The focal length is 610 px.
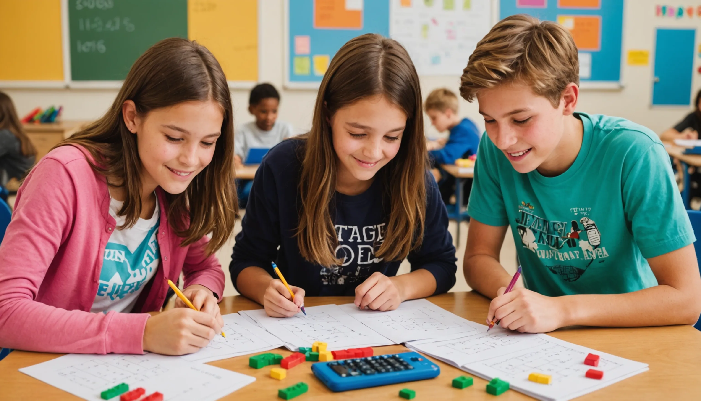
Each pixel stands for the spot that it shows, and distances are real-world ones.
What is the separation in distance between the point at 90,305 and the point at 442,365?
72 cm

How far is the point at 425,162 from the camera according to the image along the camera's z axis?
4.73ft

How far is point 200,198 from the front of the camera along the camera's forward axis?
54.7 inches

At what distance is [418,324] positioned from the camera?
1178mm

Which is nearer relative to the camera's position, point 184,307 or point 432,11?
point 184,307

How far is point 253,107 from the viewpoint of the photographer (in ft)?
15.0

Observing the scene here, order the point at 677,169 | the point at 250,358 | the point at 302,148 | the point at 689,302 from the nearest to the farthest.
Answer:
the point at 250,358
the point at 689,302
the point at 302,148
the point at 677,169

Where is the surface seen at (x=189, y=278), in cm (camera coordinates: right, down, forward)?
(-38, 18, 144)

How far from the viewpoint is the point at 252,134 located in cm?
463

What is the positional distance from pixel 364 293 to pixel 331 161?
32 centimetres

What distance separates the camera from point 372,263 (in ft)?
4.81

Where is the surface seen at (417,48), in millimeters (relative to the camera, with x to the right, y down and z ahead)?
(616, -1404, 5656)

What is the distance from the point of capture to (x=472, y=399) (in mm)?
864

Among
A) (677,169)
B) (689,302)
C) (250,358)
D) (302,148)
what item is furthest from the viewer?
(677,169)

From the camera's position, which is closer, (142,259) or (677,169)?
(142,259)

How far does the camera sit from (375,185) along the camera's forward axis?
1.48m

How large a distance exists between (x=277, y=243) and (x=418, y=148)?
0.41 m

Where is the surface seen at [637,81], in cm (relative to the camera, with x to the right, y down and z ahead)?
(277, -115, 591)

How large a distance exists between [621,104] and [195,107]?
5.60m

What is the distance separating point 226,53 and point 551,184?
4.50 meters

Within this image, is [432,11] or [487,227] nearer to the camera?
[487,227]

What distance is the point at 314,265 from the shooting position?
1.47 metres

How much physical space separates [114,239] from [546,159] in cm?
94
